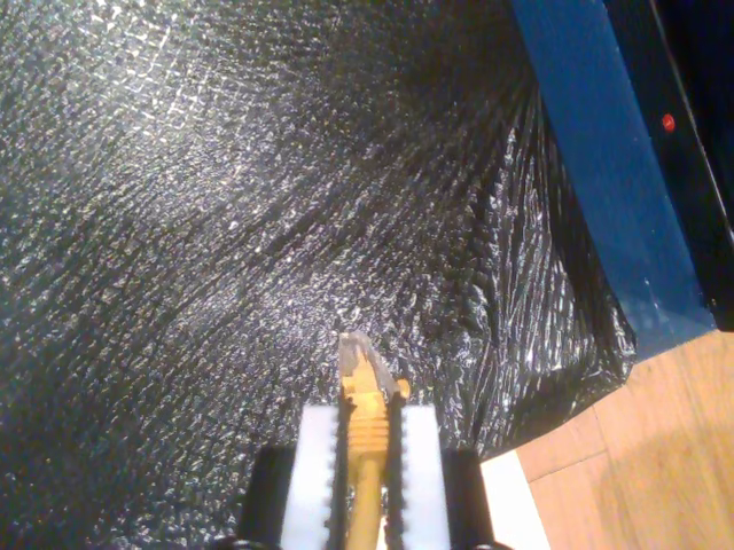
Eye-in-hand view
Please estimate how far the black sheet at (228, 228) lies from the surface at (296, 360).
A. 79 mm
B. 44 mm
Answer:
A
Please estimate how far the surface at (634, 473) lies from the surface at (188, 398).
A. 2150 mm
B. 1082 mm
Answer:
B
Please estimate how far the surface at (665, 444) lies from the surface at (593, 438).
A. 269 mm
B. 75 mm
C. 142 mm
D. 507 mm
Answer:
C
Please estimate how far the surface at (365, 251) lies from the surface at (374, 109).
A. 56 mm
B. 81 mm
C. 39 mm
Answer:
B
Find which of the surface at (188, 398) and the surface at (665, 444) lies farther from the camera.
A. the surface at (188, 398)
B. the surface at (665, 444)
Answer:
B
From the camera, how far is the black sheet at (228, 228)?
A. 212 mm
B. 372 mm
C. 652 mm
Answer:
B
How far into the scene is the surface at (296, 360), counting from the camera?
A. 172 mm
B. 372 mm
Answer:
B
